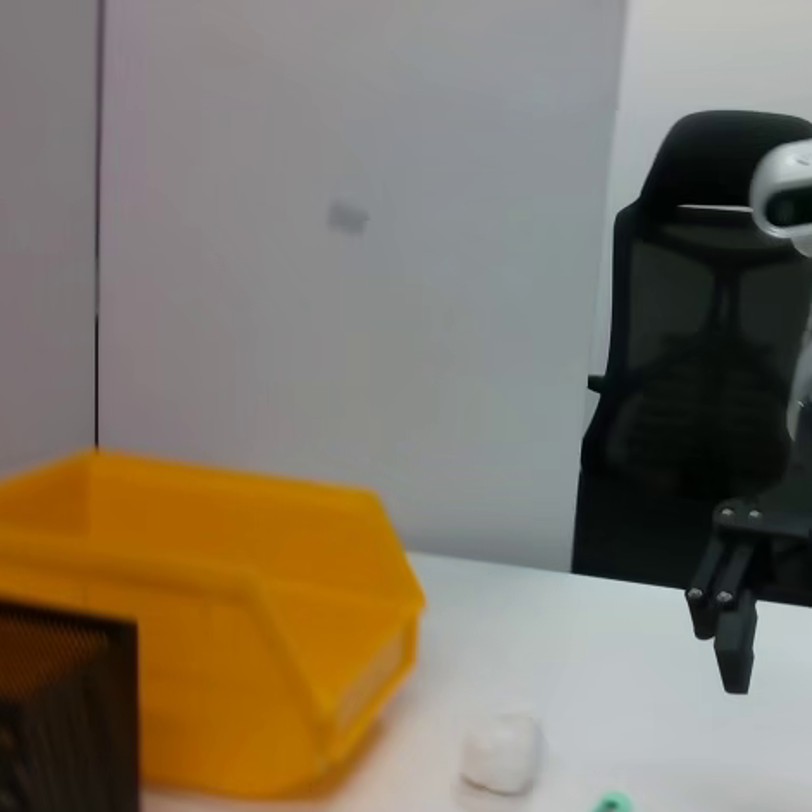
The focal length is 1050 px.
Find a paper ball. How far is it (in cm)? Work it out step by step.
Pixel: (504, 752)
Edge pixels: (497, 793), (506, 714)
Apparent size = √((506 − 497)² + (793 − 714)²) = 80 px
Real size ≈ 3.7 cm
Depth = focal length × real size ÷ apparent size = 1050 × 3.7 ÷ 80 = 48.6 cm
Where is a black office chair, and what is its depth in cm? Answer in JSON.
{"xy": [704, 345], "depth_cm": 216.0}
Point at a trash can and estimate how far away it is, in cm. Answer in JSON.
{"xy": [207, 604], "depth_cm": 46.8}
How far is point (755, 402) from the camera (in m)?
2.152
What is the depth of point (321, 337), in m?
0.843
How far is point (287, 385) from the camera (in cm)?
85.3
